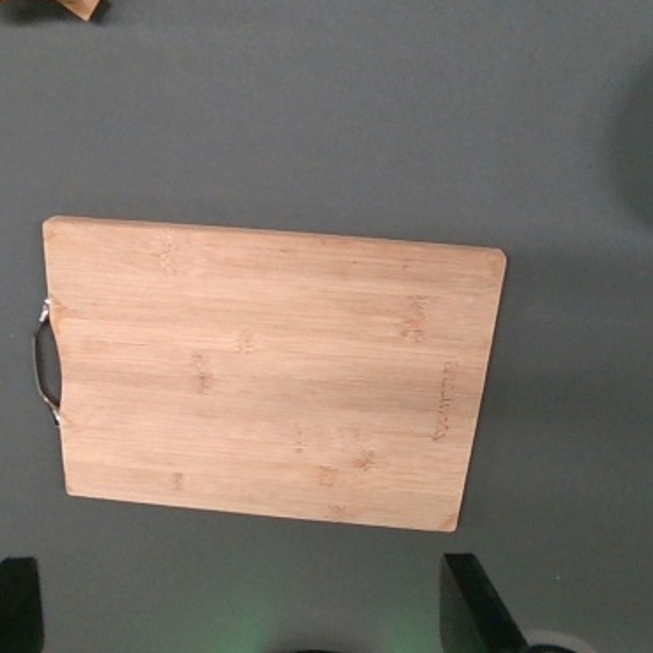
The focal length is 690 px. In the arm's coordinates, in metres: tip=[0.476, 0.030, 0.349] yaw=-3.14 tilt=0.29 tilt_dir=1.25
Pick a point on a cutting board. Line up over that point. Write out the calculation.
Cutting board: pixel (293, 376)
Where the gripper would land: (315, 254)
Offset right in the image ≈ -0.016 m
Offset up in the image ≈ -0.095 m
Image right, in the arm's axes = (cos(yaw), sin(yaw)) = (cos(-3.14), sin(-3.14)) = (-1.000, -0.002)
Image up, in the arm's axes = (-sin(yaw), cos(yaw)) = (0.002, -1.000)
Move = offset right * image right + offset up * image up = -0.016 * (-1.000, -0.002) + (-0.095) * (0.002, -1.000) = (0.016, 0.095) m
New position = tip + move = (0.476, 0.030) + (0.016, 0.095) = (0.492, 0.125) m
Distance to move = sqrt(0.016^2 + 0.095^2) = 0.096 m
Lined up before the move (within 0.02 m)? 0.096 >= 0.02, so no
